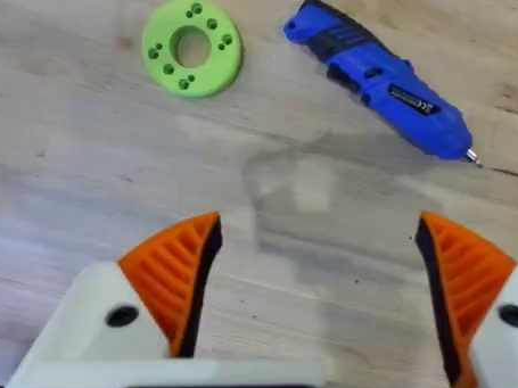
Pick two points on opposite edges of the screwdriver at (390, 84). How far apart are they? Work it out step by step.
Real span ≈ 5.7 cm
Edge pixels: (370, 109), (409, 62)
Span in the image = sqrt((409 - 370)^2 + (109 - 62)^2) = 61 px
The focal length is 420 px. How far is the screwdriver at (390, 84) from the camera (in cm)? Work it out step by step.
Distance = focal length * real span / span in the image = 420 * 5.7 / 61 = 39.2 cm
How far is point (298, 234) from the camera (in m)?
0.434
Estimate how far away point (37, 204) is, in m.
0.413
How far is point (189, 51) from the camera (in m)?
0.402
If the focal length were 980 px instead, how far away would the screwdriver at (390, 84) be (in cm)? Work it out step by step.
Distance = focal length * real span / span in the image = 980 * 5.7 / 61 = 91.6 cm
